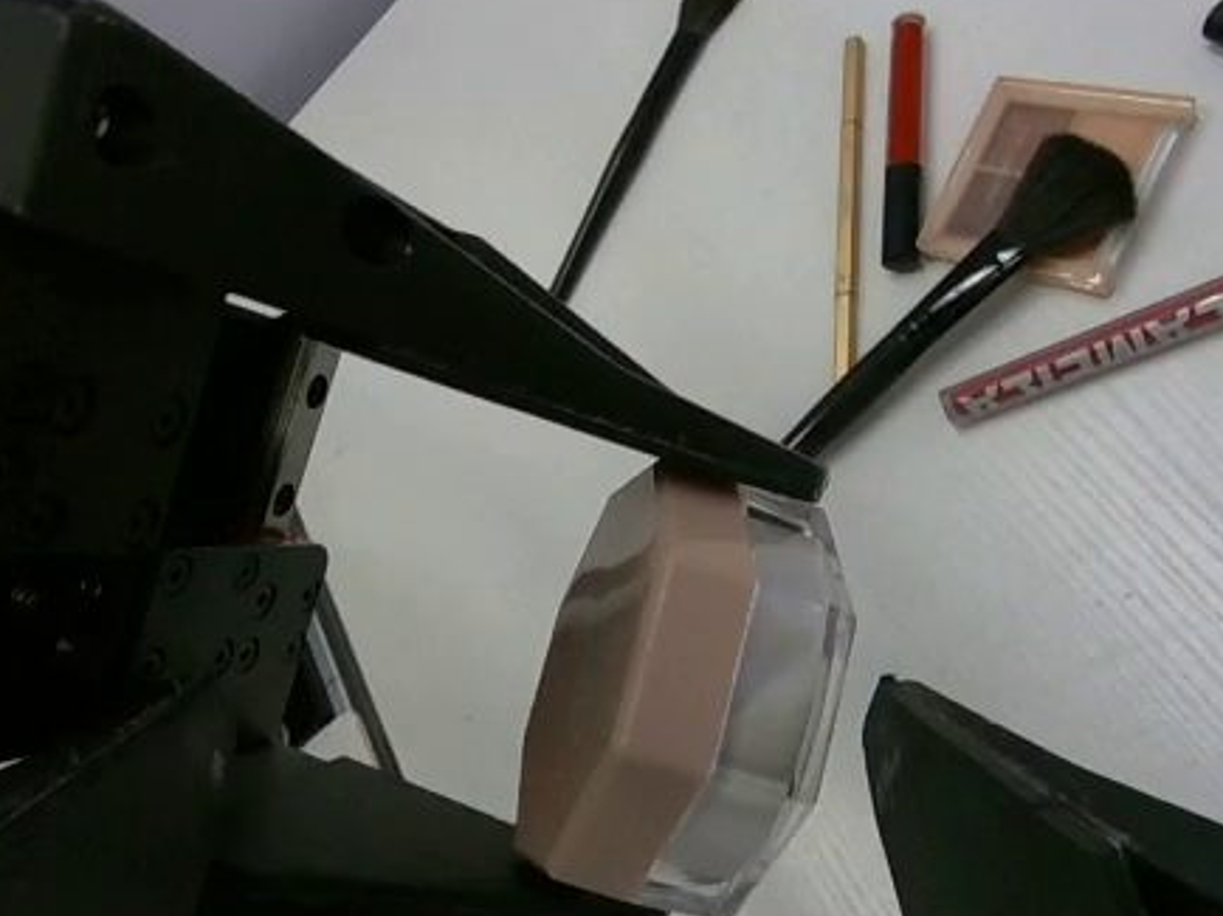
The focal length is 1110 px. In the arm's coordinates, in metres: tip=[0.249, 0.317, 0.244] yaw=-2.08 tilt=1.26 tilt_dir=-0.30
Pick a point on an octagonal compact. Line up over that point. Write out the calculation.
Octagonal compact: pixel (680, 691)
Going straight down, the gripper lands at: (582, 707)
Gap right in the picture ≈ 0.017 m
Gap up in the picture ≈ -0.001 m
Picture right, in the arm's axes = (cos(yaw), sin(yaw)) = (cos(-2.08), sin(-2.08)) = (-0.487, -0.873)
Picture up, in the arm's axes = (-sin(yaw), cos(yaw)) = (0.873, -0.487)
Move = gap right · picture right + gap up · picture up = 0.017 · (-0.487, -0.873) + (-0.001) · (0.873, -0.487) = (-0.009, -0.014) m
Target = tip + move = (0.249, 0.317) + (-0.009, -0.014) = (0.240, 0.303) m
Distance to move = √((-0.009)² + (-0.014)²) = 0.017 m
Lined up to begin with (within 0.02 m)? 0.017 < 0.02, so yes
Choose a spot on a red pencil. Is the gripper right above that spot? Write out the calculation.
Red pencil: pixel (905, 136)
Going straight down, the gripper lands at: (582, 707)
Gap right in the picture ≈ 0.007 m
Gap up in the picture ≈ 0.244 m
Picture right, in the arm's axes = (cos(yaw), sin(yaw)) = (cos(-2.08), sin(-2.08)) = (-0.487, -0.873)
Picture up, in the arm's axes = (-sin(yaw), cos(yaw)) = (0.873, -0.487)
Move = gap right · picture right + gap up · picture up = 0.007 · (-0.487, -0.873) + 0.244 · (0.873, -0.487) = (0.210, -0.125) m
Target = tip + move = (0.249, 0.317) + (0.210, -0.125) = (0.459, 0.192) m
Distance to move = √(0.210² + (-0.125)²) = 0.244 m
Lined up (within 0.02 m)? 0.244 ≥ 0.02, so no
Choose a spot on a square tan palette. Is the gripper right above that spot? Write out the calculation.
Square tan palette: pixel (1111, 119)
Going straight down, the gripper lands at: (582, 707)
Gap right in the picture ≈ 0.072 m
Gap up in the picture ≈ 0.224 m
Picture right, in the arm's axes = (cos(yaw), sin(yaw)) = (cos(-2.08), sin(-2.08)) = (-0.487, -0.873)
Picture up, in the arm's axes = (-sin(yaw), cos(yaw)) = (0.873, -0.487)
Move = gap right · picture right + gap up · picture up = 0.072 · (-0.487, -0.873) + 0.224 · (0.873, -0.487) = (0.160, -0.172) m
Target = tip + move = (0.249, 0.317) + (0.160, -0.172) = (0.409, 0.145) m
Distance to move = √(0.160² + (-0.172)²) = 0.235 m
Lined up (within 0.02 m)? 0.235 ≥ 0.02, so no
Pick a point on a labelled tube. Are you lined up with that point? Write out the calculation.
Labelled tube: pixel (1117, 342)
Going straight down, the gripper lands at: (582, 707)
Gap right in the picture ≈ 0.060 m
Gap up in the picture ≈ 0.143 m
Picture right, in the arm's axes = (cos(yaw), sin(yaw)) = (cos(-2.08), sin(-2.08)) = (-0.487, -0.873)
Picture up, in the arm's axes = (-sin(yaw), cos(yaw)) = (0.873, -0.487)
Move = gap right · picture right + gap up · picture up = 0.060 · (-0.487, -0.873) + 0.143 · (0.873, -0.487) = (0.096, -0.122) m
Target = tip + move = (0.249, 0.317) + (0.096, -0.122) = (0.345, 0.195) m
Distance to move = √(0.096² + (-0.122)²) = 0.155 m
Lined up (within 0.02 m)? 0.155 ≥ 0.02, so no
